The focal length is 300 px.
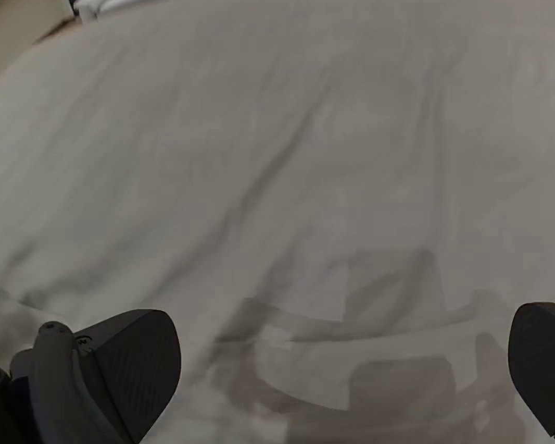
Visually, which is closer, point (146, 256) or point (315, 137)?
point (146, 256)

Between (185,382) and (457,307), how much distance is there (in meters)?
0.154

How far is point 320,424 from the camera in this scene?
0.126m

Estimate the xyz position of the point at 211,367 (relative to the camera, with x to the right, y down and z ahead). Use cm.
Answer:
(-3.8, 8.0, 15.2)

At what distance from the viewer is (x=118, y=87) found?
0.339m

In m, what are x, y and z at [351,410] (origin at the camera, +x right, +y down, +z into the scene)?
(0.031, 0.095, 0.127)

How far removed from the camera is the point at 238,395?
142mm

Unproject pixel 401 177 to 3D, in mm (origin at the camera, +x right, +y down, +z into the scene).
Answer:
(84, -29, 188)

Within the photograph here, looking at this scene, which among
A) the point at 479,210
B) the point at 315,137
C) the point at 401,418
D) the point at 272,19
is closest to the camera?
the point at 401,418

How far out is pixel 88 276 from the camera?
195 mm

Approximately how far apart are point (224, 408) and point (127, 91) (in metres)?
0.354

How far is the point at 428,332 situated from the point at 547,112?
0.246 meters

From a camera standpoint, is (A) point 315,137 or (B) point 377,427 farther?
(A) point 315,137

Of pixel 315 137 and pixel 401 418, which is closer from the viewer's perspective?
pixel 401 418

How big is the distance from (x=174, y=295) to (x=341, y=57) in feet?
0.913

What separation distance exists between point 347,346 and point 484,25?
1.520 ft

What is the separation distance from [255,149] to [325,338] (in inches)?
5.79

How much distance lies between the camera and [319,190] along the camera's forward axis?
7.71 inches

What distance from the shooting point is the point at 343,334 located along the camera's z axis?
0.483 ft

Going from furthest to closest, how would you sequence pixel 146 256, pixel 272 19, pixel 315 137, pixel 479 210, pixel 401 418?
1. pixel 272 19
2. pixel 315 137
3. pixel 146 256
4. pixel 479 210
5. pixel 401 418

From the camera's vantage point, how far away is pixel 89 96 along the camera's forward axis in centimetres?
34.8

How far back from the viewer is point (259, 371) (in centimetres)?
14.6

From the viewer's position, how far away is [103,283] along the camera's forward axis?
19.0 cm
